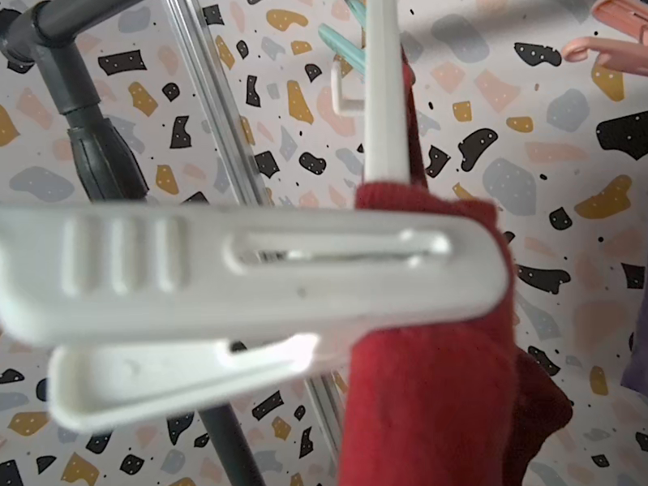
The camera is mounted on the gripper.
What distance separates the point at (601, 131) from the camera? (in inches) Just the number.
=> 16.9
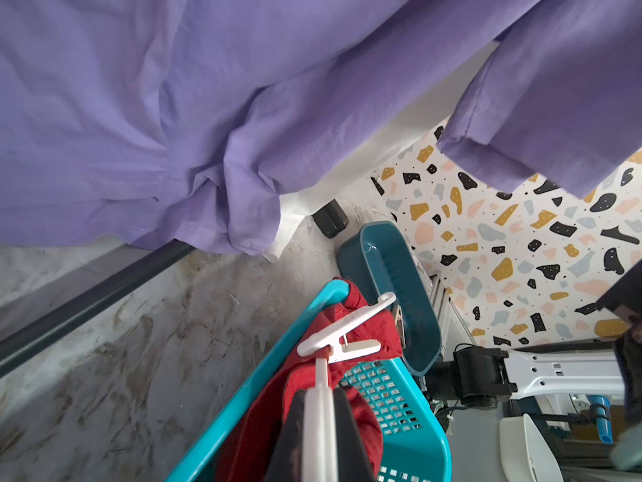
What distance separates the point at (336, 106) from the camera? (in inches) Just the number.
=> 9.1
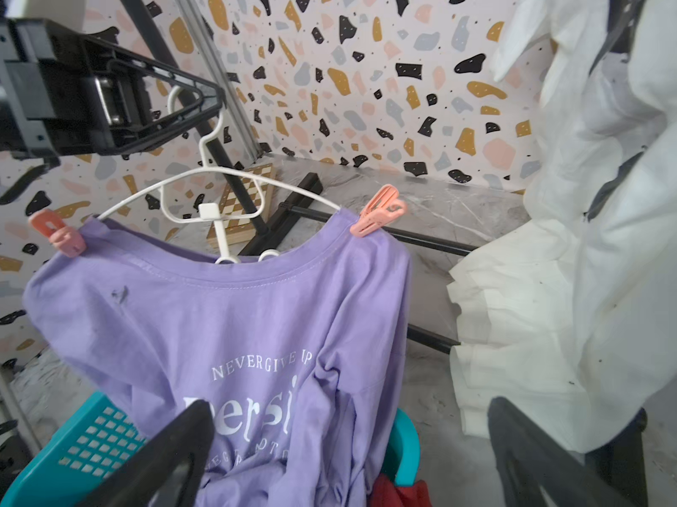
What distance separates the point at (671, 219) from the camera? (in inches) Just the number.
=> 5.5
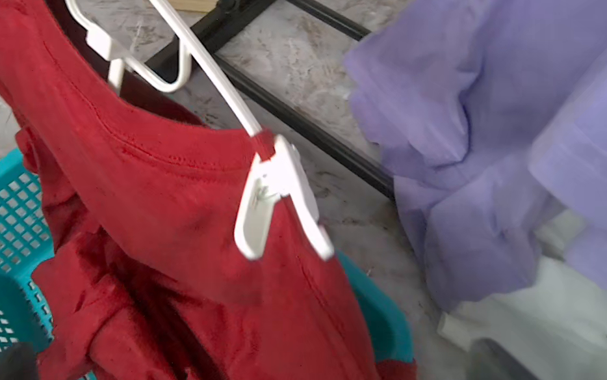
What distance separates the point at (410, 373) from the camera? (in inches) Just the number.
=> 12.6
